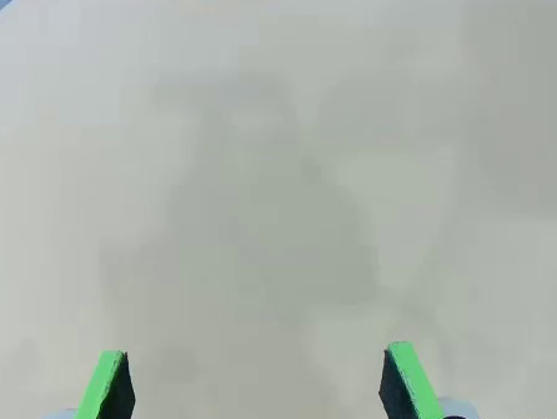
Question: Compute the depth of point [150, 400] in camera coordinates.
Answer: Around 0.244 m.

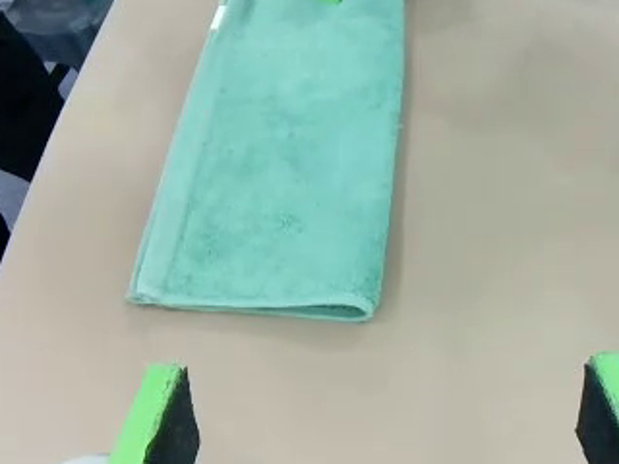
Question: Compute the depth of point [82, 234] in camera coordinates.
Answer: Around 0.506 m.

